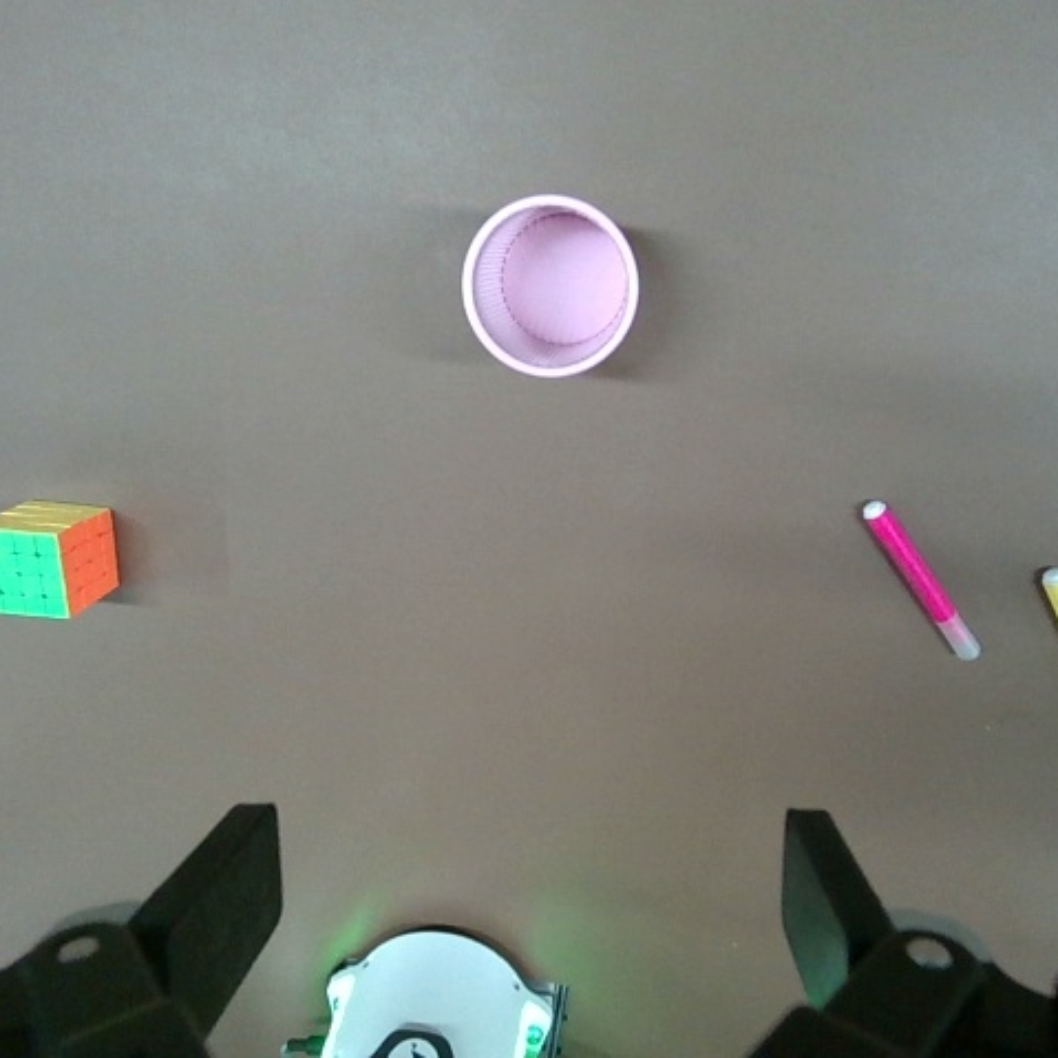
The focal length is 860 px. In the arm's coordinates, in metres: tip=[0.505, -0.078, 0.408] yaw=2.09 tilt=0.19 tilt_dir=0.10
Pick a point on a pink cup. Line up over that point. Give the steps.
Pink cup: pixel (548, 283)
Going straight down, the gripper lands at: (618, 467)
Error right in the picture ≈ -0.041 m
Error up in the picture ≈ 0.117 m
Picture right, in the arm's axes = (cos(yaw), sin(yaw)) = (cos(2.09), sin(2.09)) = (-0.496, 0.868)
Picture up, in the arm's axes = (-sin(yaw), cos(yaw)) = (-0.868, -0.496)
Move = error right · picture right + error up · picture up = -0.041 · (-0.496, 0.868) + 0.117 · (-0.868, -0.496) = (-0.081, -0.094) m
New position = tip + move = (0.505, -0.078) + (-0.081, -0.094) = (0.424, -0.172) m
Length of the move = √((-0.081)² + (-0.094)²) = 0.124 m
Lined up before the move (within 0.02 m)? 0.124 ≥ 0.02, so no
